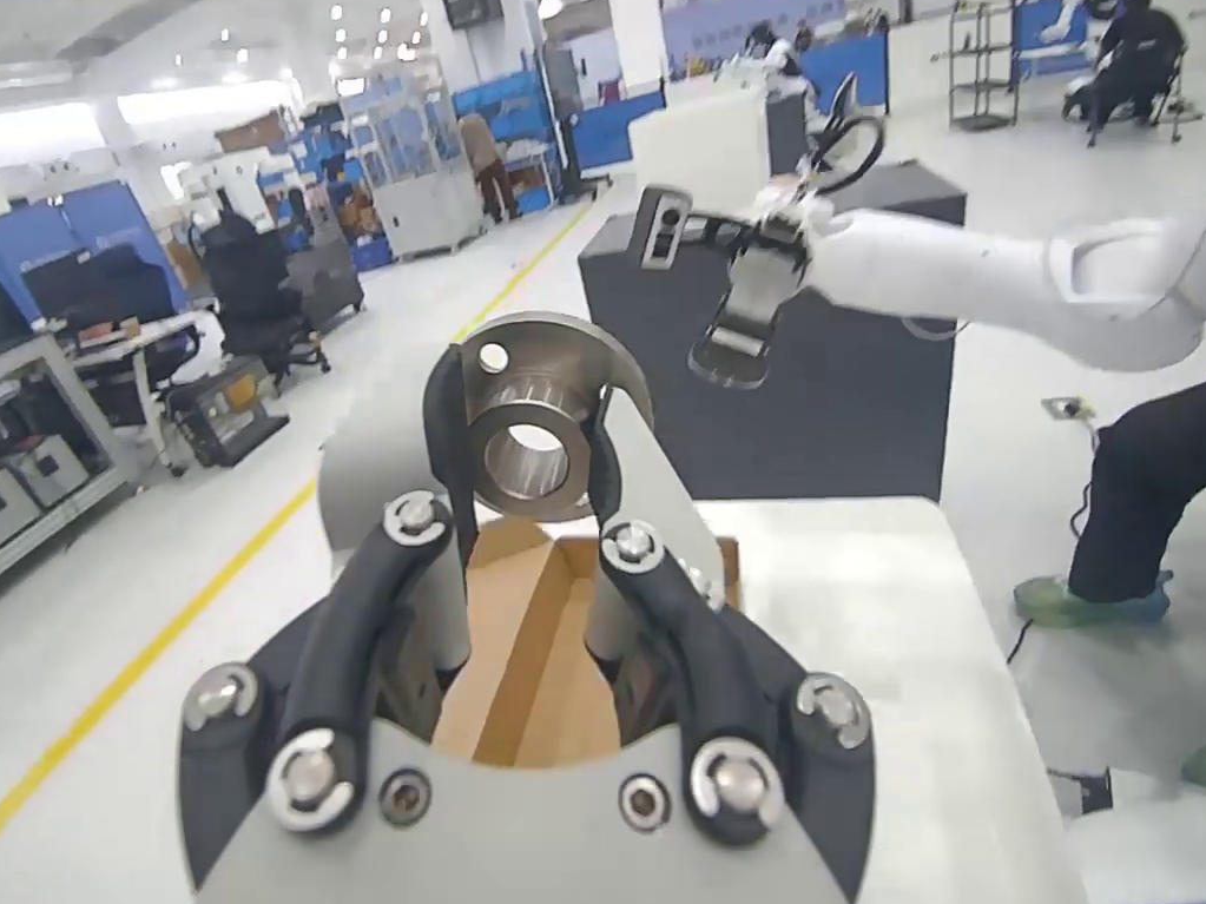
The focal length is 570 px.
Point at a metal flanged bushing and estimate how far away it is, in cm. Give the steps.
Location: (539, 374)
Edge pixels: (548, 314), (571, 519)
Span in the image = √((571 - 548)² + (519 - 314)²) = 206 px
Actual span ≈ 4.8 cm
Distance = focal length · actual span / span in the image = 570 · 4.8 / 206 = 13.3 cm
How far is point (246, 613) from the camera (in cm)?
189.2
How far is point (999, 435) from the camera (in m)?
1.71
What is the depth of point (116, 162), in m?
6.30
